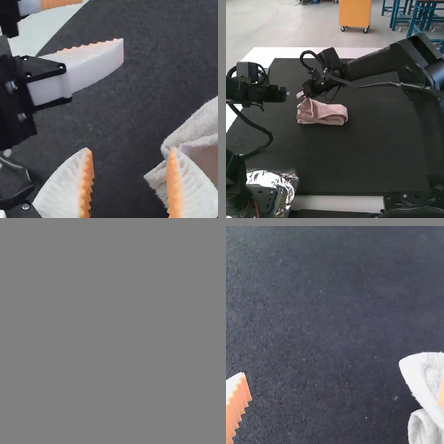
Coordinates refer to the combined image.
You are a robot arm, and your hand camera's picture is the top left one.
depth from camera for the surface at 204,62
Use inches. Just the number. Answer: 10.1
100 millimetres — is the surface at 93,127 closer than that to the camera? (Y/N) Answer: N.
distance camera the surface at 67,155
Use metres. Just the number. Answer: 0.300
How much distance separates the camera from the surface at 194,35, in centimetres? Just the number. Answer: 27.5
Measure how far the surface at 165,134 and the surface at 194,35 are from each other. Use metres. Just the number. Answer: 0.126
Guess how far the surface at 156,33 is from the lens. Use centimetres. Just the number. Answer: 30.2
